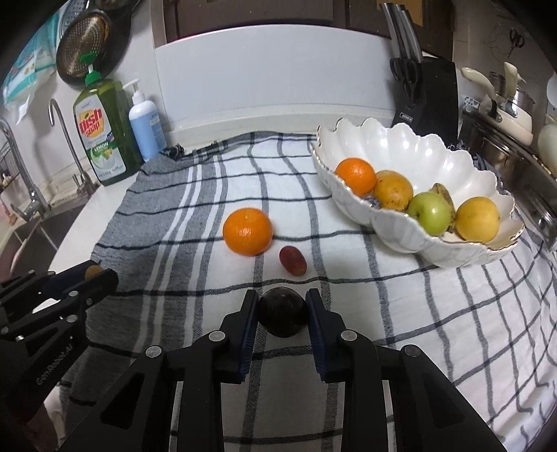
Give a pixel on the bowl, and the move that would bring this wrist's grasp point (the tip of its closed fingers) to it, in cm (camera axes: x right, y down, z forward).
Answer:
(411,243), offset (10.0, -3.3, 1.7)

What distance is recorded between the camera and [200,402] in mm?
43

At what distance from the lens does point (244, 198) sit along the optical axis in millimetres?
263

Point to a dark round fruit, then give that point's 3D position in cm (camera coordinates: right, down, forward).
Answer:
[283, 311], at (0.1, 3.6, 10.4)

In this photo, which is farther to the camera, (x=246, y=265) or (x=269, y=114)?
(x=269, y=114)

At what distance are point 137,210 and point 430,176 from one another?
45.2cm

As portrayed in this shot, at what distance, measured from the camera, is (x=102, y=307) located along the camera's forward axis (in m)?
0.16

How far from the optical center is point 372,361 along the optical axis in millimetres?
58

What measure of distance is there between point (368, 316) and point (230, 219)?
0.474 feet

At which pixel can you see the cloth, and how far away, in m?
(400, 296), 0.163 m

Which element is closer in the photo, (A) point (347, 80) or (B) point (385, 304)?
(B) point (385, 304)

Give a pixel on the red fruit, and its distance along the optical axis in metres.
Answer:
(292, 260), 0.180 metres

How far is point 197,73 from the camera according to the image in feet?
1.02

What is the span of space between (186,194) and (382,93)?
18.49 inches

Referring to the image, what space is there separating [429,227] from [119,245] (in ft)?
1.15

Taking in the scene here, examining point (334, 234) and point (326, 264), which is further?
point (334, 234)

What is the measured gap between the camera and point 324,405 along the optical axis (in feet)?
0.36

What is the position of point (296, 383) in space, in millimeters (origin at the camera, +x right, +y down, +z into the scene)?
(10, 98, 123)

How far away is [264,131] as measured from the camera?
14.69 inches

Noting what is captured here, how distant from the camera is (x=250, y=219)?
0.608ft

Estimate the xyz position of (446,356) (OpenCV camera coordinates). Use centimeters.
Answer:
(13.6, 9.7, 11.8)

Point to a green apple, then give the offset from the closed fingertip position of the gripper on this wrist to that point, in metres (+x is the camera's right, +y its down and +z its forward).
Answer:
[429, 212], offset (0.140, -0.062, 0.040)

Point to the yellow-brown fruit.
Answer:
(93,270)
